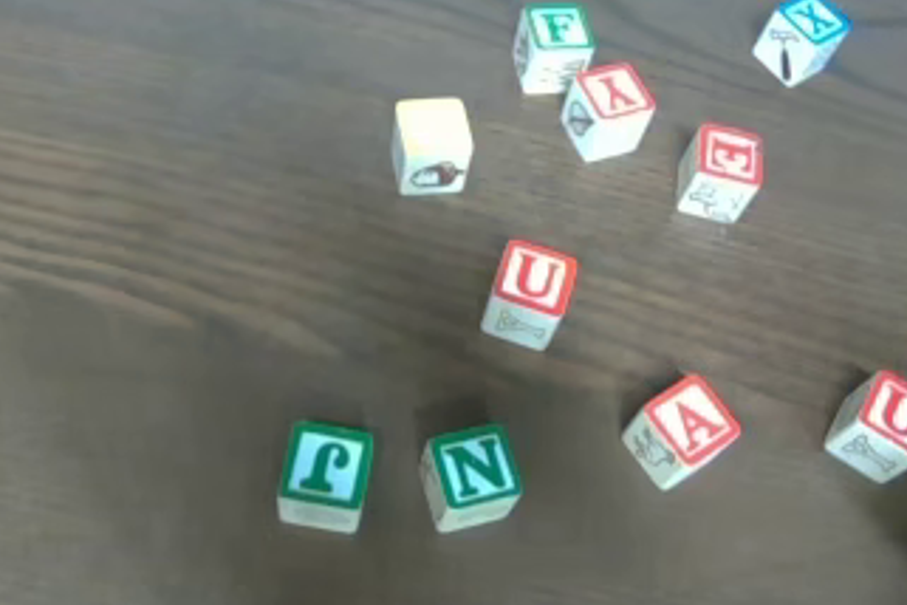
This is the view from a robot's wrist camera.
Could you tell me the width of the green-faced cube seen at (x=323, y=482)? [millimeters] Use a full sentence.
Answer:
The real width of the green-faced cube seen at (x=323, y=482) is roughly 29mm.
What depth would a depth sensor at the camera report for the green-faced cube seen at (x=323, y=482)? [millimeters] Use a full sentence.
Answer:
Along the camera's viewing axis, the green-faced cube seen at (x=323, y=482) is 326mm out.
